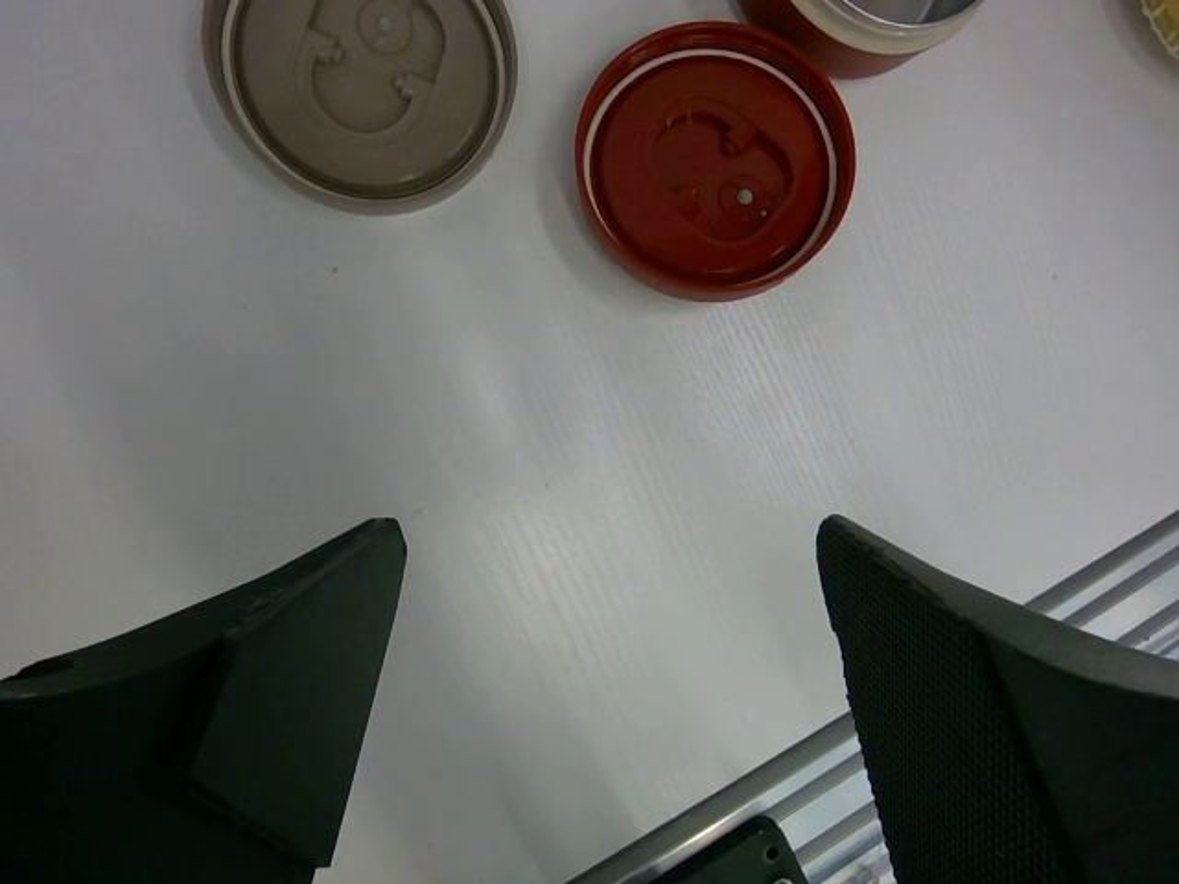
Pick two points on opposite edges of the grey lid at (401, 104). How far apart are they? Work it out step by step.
Physical span ≈ 10.8 cm
Edge pixels: (229, 104), (509, 104)
Span in the image = 509 − 229 = 280 px
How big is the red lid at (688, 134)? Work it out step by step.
Physical span ≈ 11.5 cm
Edge pixels: (614, 61), (810, 256)
Span in the image = √((810 − 614)² + (256 − 61)²) = 276 px
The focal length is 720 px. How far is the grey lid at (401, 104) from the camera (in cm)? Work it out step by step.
Distance = focal length × physical span / span in the image = 720 × 10.8 / 280 = 27.8 cm
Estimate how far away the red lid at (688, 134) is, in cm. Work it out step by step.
Distance = focal length × physical span / span in the image = 720 × 11.5 / 276 = 30.0 cm
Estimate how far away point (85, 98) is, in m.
0.27
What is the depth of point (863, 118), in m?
0.34
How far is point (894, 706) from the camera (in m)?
0.11
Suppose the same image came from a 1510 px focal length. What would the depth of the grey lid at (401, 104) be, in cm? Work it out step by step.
Distance = focal length × physical span / span in the image = 1510 × 10.8 / 280 = 58.2 cm
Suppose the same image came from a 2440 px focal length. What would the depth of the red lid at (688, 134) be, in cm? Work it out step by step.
Distance = focal length × physical span / span in the image = 2440 × 11.5 / 276 = 101.7 cm
